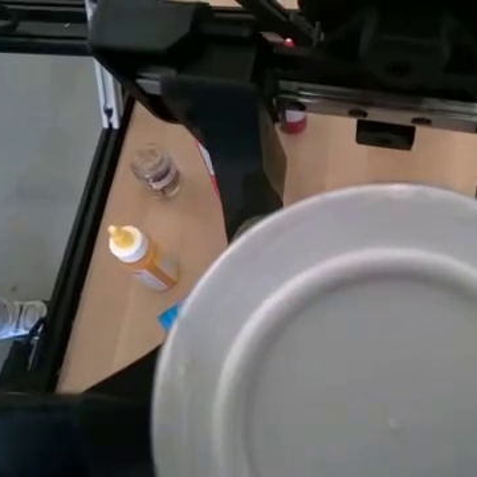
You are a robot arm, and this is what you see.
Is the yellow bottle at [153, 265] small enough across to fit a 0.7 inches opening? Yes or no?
No.

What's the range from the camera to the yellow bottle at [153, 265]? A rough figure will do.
It's 37 centimeters away.

